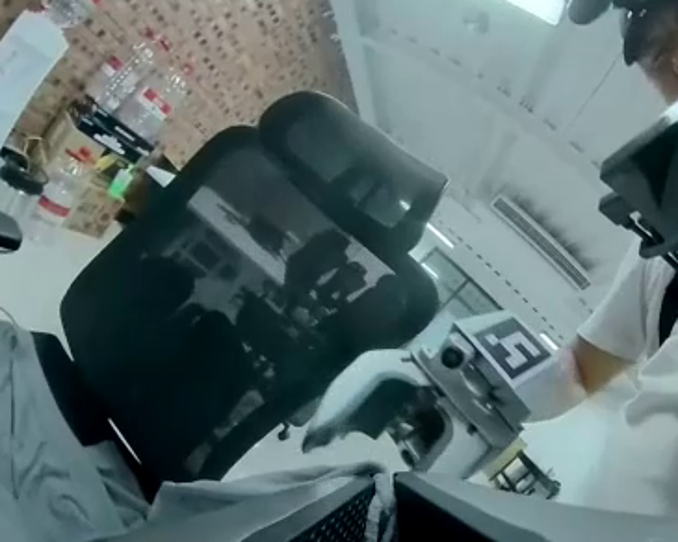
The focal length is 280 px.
Where along the depth axis is the spot at (483, 435), counting from the camera?
0.5 ft
I'm trying to figure out if the spot at (589, 210) or the spot at (478, 424) is closer to the camera. Which?
the spot at (478, 424)
From the spot at (567, 186), how far is the spot at (483, 435)?
9.1 ft
How far does the spot at (567, 186) lie from the point of view of this shot?
6.5 ft
Tell me the distance between the camera and the spot at (221, 203).
1.6 ft
What depth would a depth sensor at the camera report for the spot at (500, 129)?
7.3 ft
How far off is the spot at (580, 108) from whoever took this picture?
4.8 ft
Kindly provide the distance between the spot at (589, 210) and the spot at (478, 424).
9.2 ft
